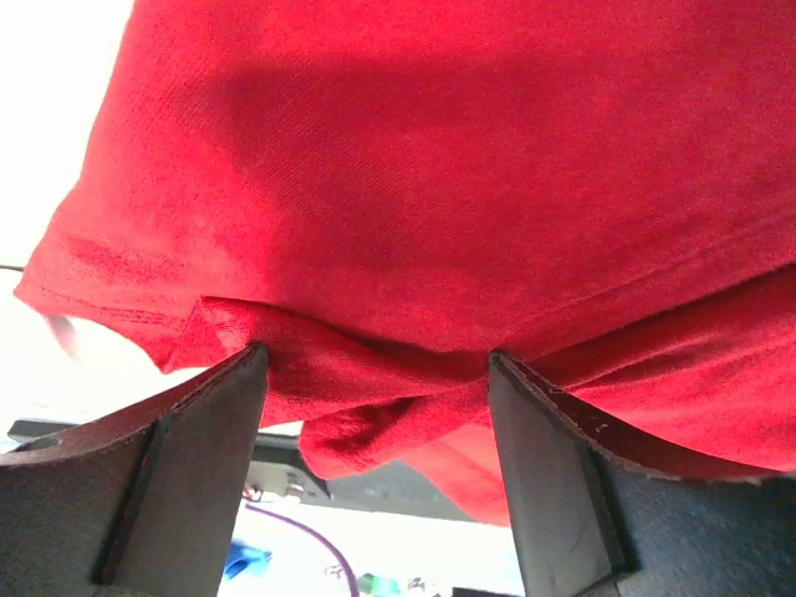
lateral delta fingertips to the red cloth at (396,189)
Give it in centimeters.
Right by 0.6 cm.
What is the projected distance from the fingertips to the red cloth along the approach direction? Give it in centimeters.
0.7 cm.
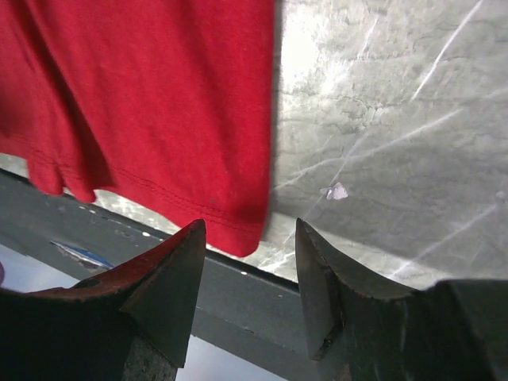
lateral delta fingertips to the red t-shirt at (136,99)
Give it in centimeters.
Left by 5.4 cm.
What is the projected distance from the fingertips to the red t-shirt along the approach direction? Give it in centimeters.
4.7 cm.
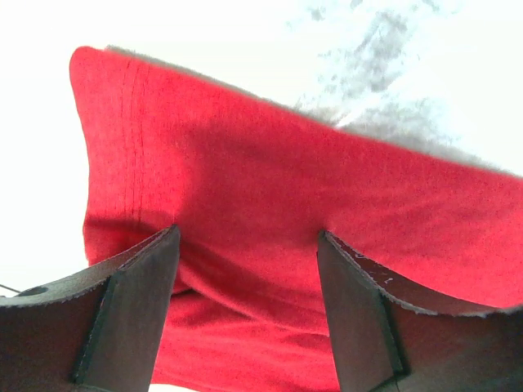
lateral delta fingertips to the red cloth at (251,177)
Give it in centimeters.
Right by 0.2 cm.
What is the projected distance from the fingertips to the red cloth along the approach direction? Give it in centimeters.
0.9 cm.
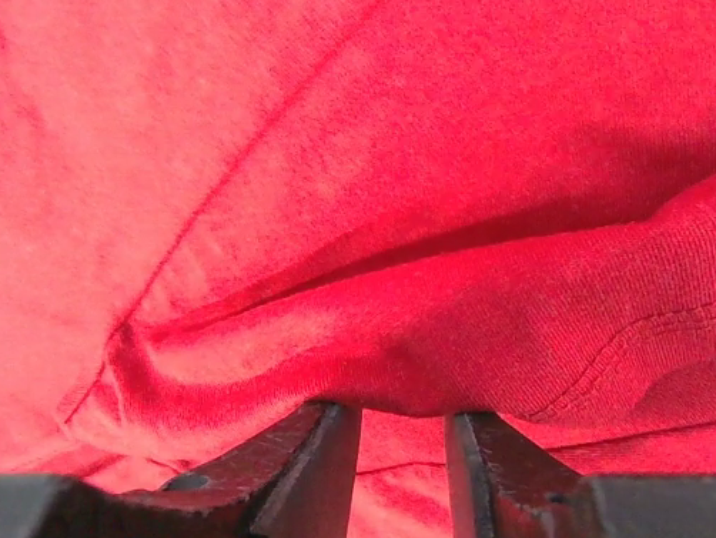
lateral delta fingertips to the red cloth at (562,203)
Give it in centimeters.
Right by 3.6 cm.
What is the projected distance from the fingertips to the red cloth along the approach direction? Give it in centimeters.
1.4 cm.
